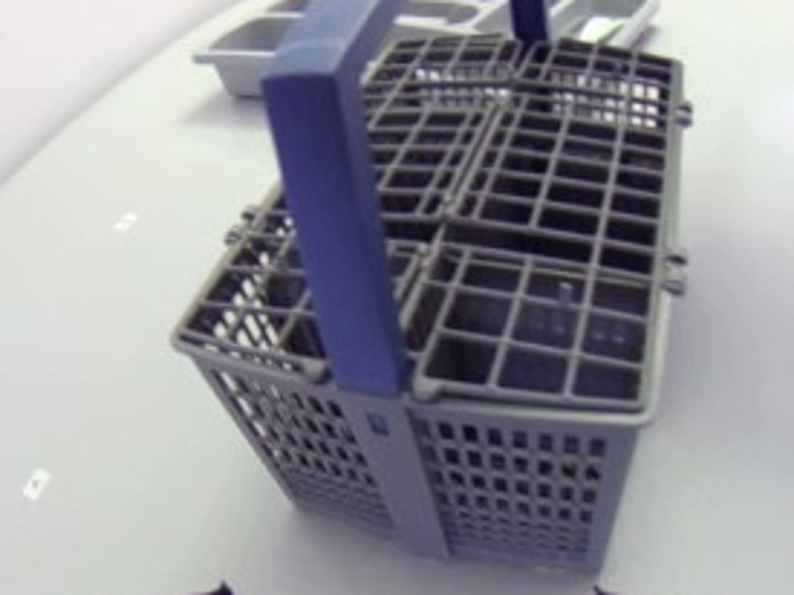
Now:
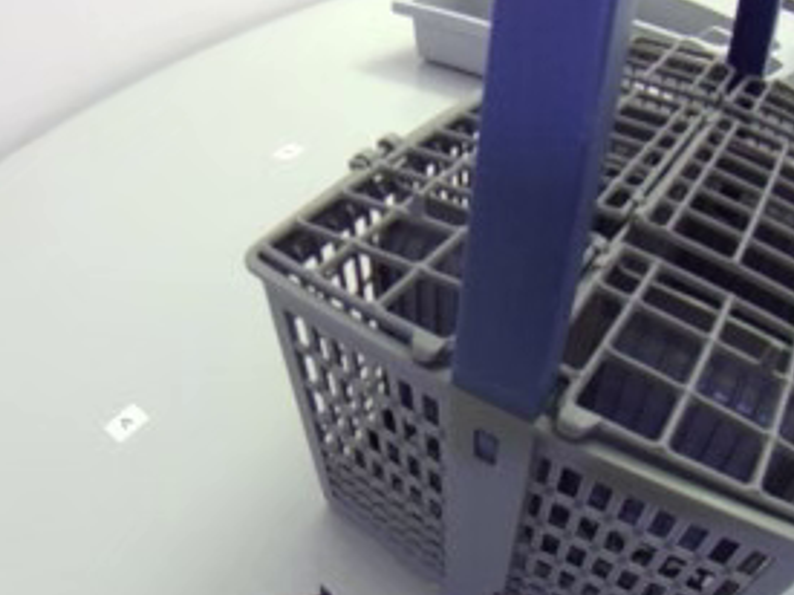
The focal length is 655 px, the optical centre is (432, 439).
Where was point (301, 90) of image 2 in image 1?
[136, 158]
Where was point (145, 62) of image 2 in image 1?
[8, 165]
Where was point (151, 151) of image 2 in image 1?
[24, 250]
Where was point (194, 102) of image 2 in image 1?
[52, 194]
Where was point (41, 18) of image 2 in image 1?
out of view
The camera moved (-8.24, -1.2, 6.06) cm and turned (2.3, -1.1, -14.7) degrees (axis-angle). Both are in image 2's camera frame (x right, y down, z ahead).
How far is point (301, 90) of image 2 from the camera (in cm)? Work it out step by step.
Match in image 1: (136, 158)
Lens distortion: too large to triangulate
Depth by eye ~ 47.1 cm
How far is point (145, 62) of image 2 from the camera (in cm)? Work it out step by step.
Match in image 1: (8, 165)
Lens distortion: too large to triangulate
Depth by eye ~ 52.7 cm
